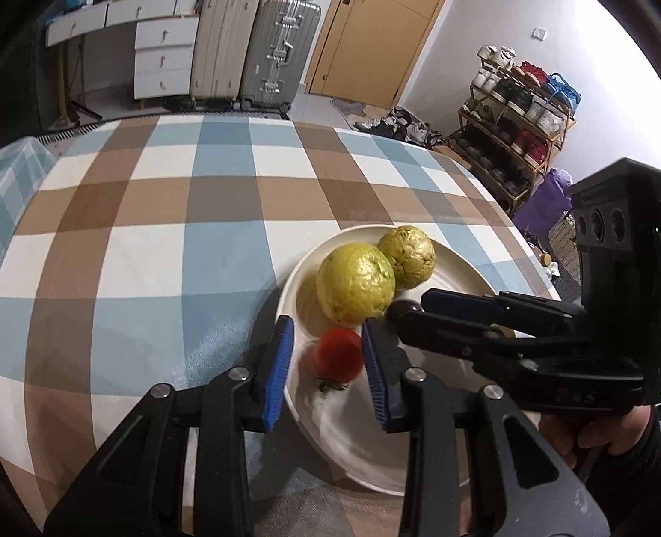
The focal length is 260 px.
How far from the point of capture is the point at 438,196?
387 millimetres

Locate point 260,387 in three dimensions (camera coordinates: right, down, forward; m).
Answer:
(-0.021, 0.037, 0.073)

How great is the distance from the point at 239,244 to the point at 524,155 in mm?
1775

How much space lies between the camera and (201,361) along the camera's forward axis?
150 millimetres

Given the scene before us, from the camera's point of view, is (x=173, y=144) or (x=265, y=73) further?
(x=265, y=73)

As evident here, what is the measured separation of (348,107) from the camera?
7.041ft

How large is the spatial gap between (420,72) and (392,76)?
1.048 feet

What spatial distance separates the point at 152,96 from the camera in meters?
1.144

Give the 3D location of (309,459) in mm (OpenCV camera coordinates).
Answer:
(-13, 121, 133)

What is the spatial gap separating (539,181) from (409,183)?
157.8cm

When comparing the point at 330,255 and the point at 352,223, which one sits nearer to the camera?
the point at 330,255

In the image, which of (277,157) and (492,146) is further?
(492,146)

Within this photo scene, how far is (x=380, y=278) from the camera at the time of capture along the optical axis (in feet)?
0.548

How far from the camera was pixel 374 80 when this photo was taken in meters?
2.112

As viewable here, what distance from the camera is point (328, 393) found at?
0.522 feet

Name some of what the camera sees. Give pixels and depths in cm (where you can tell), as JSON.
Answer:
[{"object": "small dark purple fruit", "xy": [402, 306]}, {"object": "cream plate", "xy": [288, 293], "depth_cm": 16.8}, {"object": "shoe rack", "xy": [522, 111], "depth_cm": 109.4}, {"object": "red tomato", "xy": [338, 357], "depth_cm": 12.8}]

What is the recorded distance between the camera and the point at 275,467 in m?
0.125

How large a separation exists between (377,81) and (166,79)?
6.485ft
